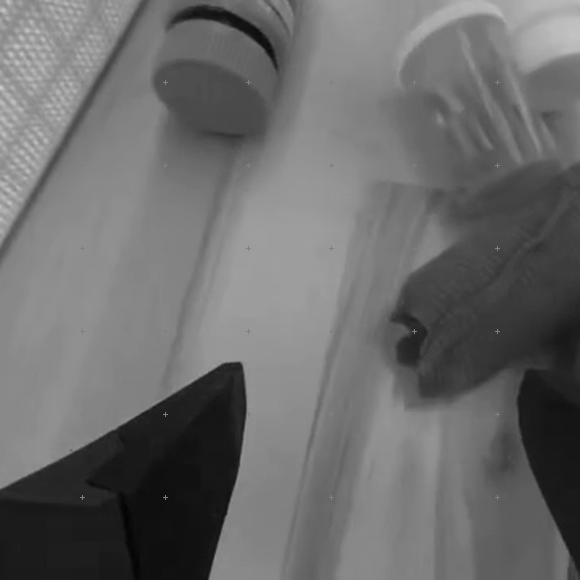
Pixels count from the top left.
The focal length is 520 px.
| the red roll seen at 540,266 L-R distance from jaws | 0.056 m right. |
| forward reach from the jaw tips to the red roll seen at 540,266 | 0.064 m. |
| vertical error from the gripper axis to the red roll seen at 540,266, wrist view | 0.007 m up. |
